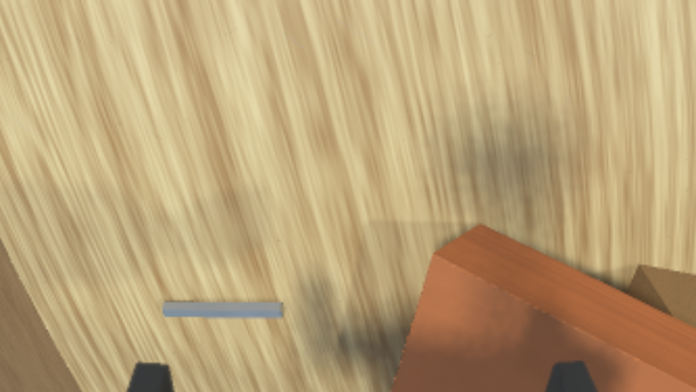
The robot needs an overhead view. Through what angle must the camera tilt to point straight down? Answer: 25°.
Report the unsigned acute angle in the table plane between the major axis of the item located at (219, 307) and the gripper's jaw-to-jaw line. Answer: 5°.
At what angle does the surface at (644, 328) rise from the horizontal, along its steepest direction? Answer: 90°.
